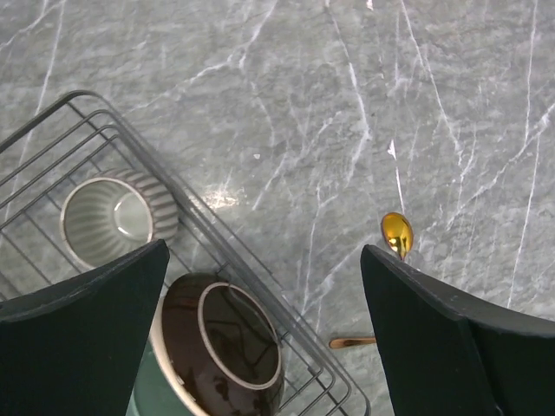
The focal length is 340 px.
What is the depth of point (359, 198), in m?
0.44
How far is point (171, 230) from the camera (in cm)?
33.0
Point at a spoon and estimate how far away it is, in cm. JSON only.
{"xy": [397, 233], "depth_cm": 43.1}
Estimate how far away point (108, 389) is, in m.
0.10
